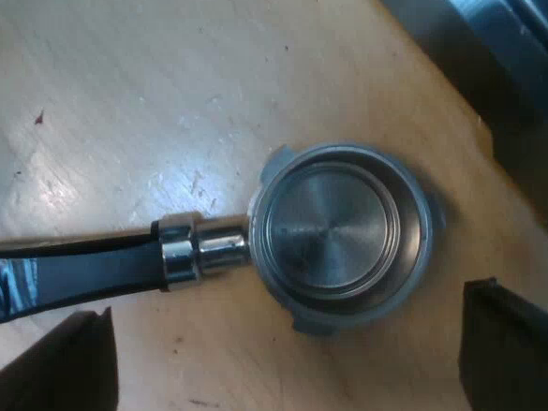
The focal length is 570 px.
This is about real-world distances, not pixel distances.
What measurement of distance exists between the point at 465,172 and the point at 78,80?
0.15 meters

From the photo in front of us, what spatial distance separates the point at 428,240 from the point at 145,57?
123 millimetres

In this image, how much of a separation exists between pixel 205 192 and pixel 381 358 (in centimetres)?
9.6

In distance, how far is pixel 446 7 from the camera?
172 mm

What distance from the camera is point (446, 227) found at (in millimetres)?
225

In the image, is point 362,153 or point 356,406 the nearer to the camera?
point 362,153

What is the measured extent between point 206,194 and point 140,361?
7.0 centimetres

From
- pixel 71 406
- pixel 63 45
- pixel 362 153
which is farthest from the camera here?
pixel 63 45

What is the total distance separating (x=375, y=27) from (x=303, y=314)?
0.11 metres

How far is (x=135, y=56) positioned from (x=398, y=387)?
16.4cm

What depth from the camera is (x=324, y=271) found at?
20.5 cm

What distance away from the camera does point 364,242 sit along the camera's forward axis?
0.21m

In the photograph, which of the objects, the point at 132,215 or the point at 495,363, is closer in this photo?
the point at 495,363

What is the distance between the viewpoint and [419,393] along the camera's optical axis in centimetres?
23.0

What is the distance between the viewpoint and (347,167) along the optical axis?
19.6 centimetres

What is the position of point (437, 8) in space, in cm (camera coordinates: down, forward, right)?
(-6.0, 17.7, 5.0)

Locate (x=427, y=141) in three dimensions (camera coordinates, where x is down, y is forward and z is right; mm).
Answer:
(-25, 223, 59)

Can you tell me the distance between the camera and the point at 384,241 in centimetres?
20.4

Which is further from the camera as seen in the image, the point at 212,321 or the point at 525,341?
the point at 212,321

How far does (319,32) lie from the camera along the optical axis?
218 mm

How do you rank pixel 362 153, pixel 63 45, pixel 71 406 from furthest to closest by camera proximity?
pixel 63 45 → pixel 362 153 → pixel 71 406

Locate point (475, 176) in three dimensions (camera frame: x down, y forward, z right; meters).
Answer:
(-0.011, 0.224, 0.078)

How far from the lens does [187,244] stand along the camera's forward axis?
199 mm
